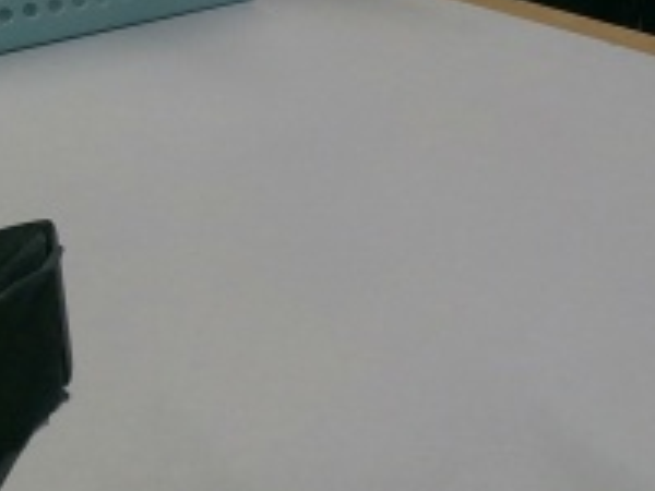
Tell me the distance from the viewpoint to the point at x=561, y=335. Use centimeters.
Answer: About 21.8 centimeters from the camera.
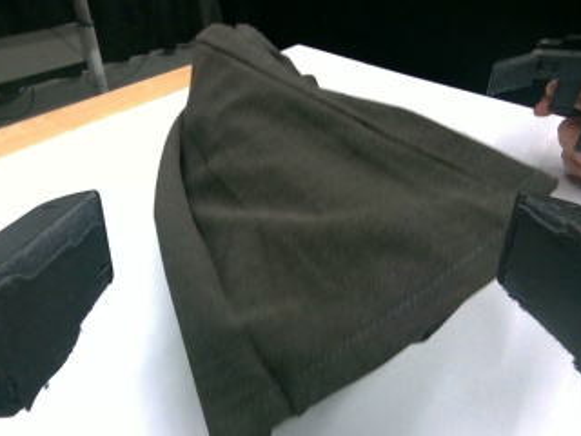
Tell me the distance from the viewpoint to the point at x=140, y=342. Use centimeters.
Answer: About 21.6 centimeters from the camera.
